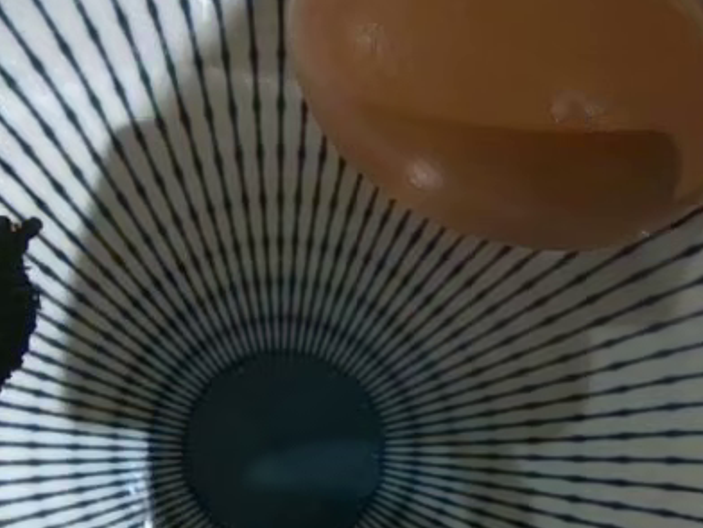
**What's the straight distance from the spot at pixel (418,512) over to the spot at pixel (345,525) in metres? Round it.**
Looks like 0.01 m.

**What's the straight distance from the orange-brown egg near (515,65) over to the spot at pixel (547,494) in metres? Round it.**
Looks like 0.07 m.

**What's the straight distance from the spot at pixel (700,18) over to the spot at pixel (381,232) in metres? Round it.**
Looks like 0.05 m.

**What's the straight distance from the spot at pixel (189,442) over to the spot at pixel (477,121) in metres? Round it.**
Looks like 0.07 m.

